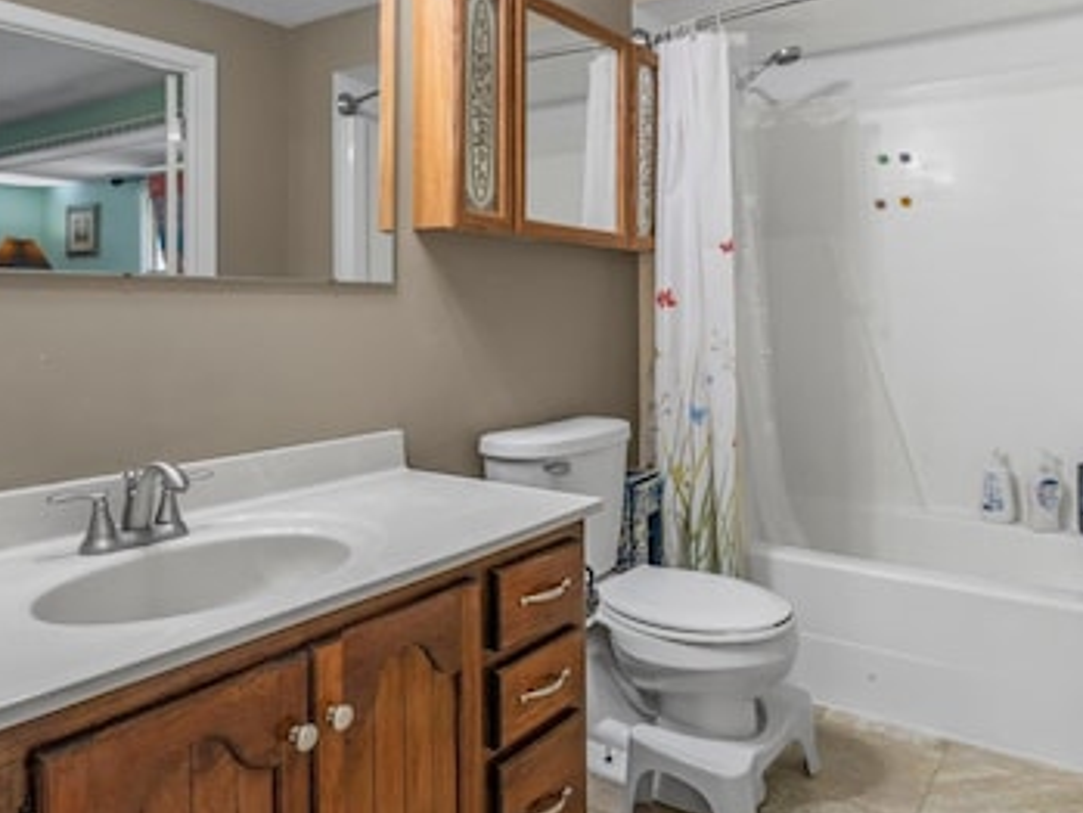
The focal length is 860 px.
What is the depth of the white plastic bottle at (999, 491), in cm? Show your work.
Endpoints: (999, 452), (999, 522)
Actual size ≈ 23.5 cm
Size in pixels = 522 − 452 = 70 px
Distance from the camera = focal length × actual size ÷ size in pixels = 860 × 23.5 ÷ 70 = 288.7 cm
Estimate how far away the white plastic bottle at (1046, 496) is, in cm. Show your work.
Endpoints: (1049, 451), (1047, 531)
Actual size ≈ 25.8 cm
Size in pixels = √((1049 − 1047)² + (531 − 451)²) = 80 px
Distance from the camera = focal length × actual size ÷ size in pixels = 860 × 25.8 ÷ 80 = 277.4 cm
